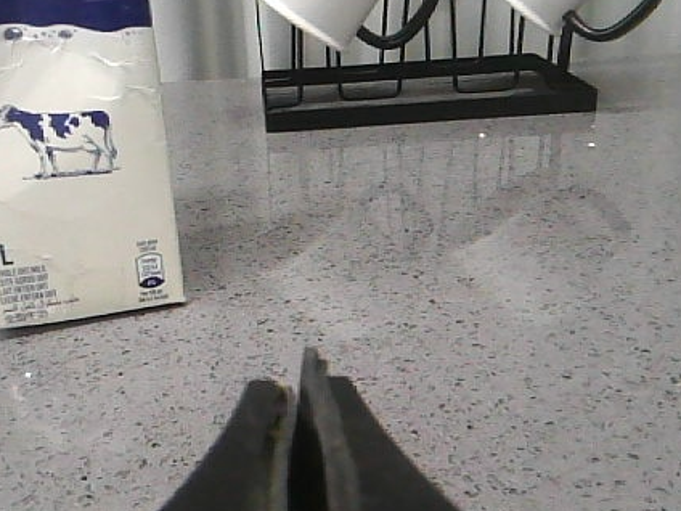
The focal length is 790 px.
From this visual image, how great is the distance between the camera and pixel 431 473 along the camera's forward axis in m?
0.228

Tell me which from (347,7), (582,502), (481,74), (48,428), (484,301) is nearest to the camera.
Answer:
(582,502)

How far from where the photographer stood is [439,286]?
330 millimetres

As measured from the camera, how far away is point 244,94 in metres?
0.646

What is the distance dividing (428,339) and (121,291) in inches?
4.72

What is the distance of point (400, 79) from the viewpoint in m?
0.618

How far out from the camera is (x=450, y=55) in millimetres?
672

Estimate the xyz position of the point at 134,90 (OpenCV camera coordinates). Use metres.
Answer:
(-0.072, -0.058, 0.274)

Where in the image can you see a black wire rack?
[429,81]

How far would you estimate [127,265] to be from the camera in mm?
302

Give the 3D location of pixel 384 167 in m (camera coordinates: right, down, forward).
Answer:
(0.026, -0.051, 0.467)

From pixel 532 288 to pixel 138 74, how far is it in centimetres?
17.5

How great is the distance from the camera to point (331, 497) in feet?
0.251

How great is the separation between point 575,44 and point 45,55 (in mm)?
543

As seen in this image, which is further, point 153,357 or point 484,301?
point 484,301

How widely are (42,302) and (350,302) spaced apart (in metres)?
0.120

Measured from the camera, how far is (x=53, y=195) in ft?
0.918

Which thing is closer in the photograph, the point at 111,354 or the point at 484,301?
the point at 111,354
